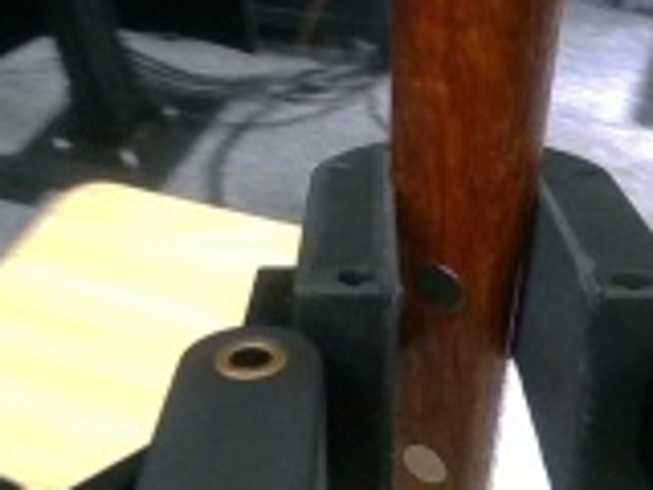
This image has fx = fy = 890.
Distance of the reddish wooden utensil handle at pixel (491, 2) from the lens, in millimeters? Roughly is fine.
72 millimeters

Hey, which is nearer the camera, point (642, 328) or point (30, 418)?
point (642, 328)

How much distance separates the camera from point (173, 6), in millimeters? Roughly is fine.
1480 millimeters

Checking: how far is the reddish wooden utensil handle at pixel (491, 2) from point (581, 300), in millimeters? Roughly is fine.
26 millimeters

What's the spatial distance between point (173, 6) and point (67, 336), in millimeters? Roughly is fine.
1096 millimeters

